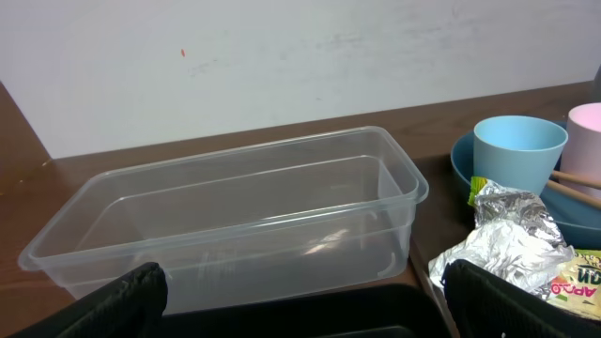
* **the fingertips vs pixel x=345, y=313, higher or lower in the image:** higher
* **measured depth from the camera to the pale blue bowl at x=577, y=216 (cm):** 30
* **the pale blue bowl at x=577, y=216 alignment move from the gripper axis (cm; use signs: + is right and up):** (+27, -10)
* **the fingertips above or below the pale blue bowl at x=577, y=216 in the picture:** below
